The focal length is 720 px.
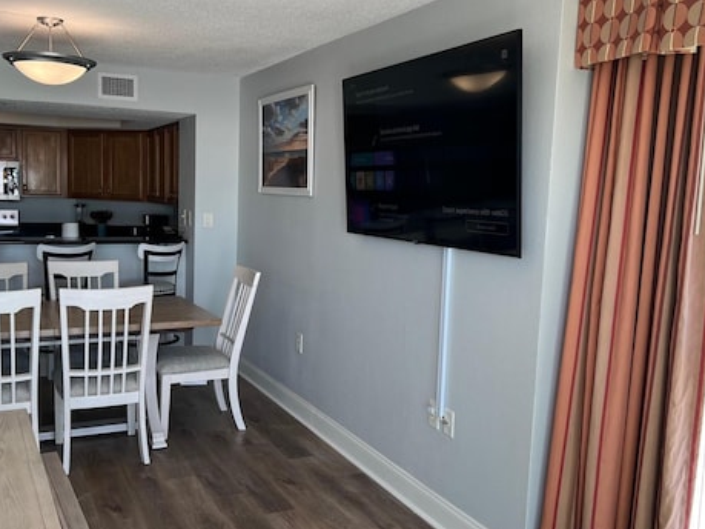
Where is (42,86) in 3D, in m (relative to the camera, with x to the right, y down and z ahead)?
(-2.18, -1.25, 4.94)

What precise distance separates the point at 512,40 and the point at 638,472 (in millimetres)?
1532

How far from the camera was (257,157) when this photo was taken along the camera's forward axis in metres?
5.21

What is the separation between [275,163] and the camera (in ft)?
15.9

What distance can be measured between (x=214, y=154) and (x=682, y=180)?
12.9 feet

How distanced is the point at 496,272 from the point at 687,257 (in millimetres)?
764

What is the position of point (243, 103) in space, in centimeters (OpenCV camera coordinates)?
(-84, -124, 550)

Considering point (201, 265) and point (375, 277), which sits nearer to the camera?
point (375, 277)

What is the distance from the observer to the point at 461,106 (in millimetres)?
2818

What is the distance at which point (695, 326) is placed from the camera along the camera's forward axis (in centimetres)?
225

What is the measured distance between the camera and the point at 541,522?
2711 millimetres

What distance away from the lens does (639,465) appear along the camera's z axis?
7.95 ft

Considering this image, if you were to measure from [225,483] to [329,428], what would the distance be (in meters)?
0.83

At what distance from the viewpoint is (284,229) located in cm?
480

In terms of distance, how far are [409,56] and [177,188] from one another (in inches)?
135

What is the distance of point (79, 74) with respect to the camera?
368 centimetres

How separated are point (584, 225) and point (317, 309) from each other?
215 centimetres

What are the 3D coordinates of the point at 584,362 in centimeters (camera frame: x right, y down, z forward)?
(82, 35, 258)

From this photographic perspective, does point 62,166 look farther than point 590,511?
Yes

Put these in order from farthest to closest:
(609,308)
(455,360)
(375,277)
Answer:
(375,277) > (455,360) > (609,308)

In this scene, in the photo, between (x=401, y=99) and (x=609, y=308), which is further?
(x=401, y=99)

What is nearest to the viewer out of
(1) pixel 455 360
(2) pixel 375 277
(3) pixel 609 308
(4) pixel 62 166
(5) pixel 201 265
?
(3) pixel 609 308

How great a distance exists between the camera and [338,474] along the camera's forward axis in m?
3.75
